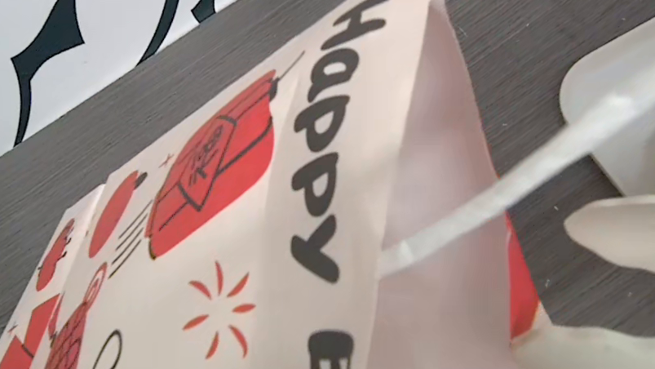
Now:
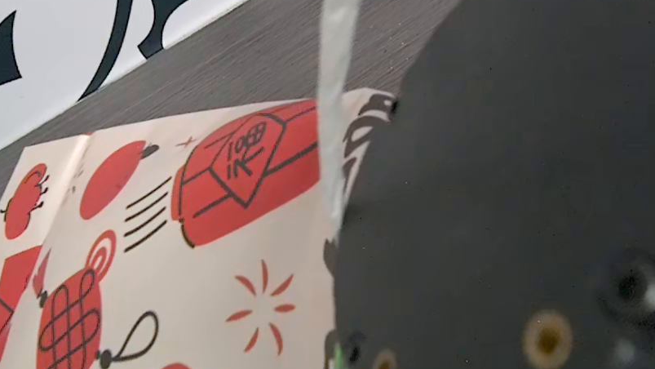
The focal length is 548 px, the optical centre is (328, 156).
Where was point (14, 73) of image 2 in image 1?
[77, 39]
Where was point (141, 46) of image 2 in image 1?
[194, 10]
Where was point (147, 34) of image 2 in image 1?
out of view
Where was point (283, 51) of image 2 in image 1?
[329, 7]
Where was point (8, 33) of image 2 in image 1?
out of view
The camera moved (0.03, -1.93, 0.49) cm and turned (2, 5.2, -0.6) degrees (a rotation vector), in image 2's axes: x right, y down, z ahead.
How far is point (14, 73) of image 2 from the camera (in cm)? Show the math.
Same point in image 1: (77, 39)
Lens distortion: small, but non-square pixels can throw off triangulation
Estimated depth ~ 48.8 cm
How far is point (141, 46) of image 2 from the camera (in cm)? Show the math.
Same point in image 1: (194, 10)
Lens distortion: small, but non-square pixels can throw off triangulation
Estimated depth ~ 52.7 cm
